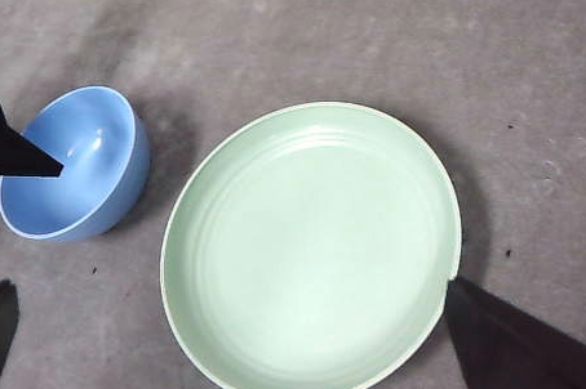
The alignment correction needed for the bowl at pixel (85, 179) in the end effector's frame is 12.8 cm left and 13.1 cm down.
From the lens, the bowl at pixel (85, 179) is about 51.0 cm away.
